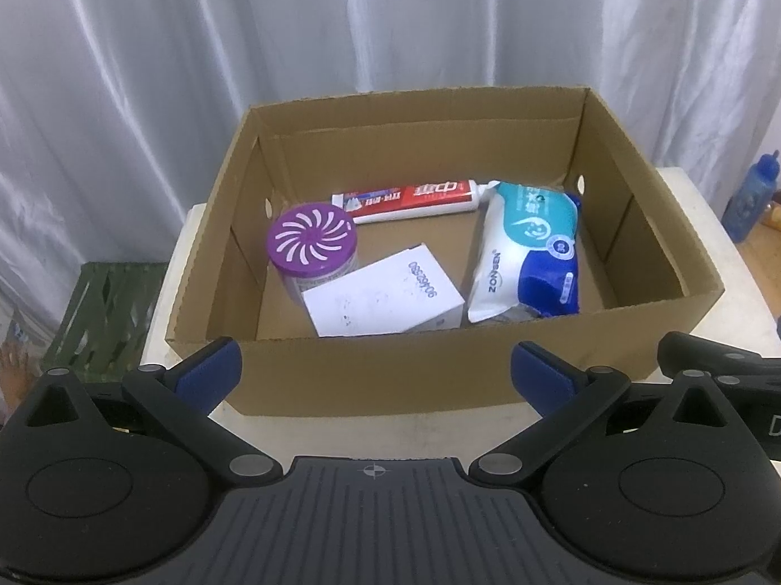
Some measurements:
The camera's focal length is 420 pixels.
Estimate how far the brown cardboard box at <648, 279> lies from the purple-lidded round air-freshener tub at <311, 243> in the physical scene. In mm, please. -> About 243 millimeters
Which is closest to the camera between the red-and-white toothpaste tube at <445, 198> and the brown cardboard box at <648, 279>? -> The brown cardboard box
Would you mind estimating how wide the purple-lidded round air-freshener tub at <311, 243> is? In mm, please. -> About 65 millimeters
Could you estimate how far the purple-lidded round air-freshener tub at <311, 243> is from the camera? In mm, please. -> About 295 millimeters
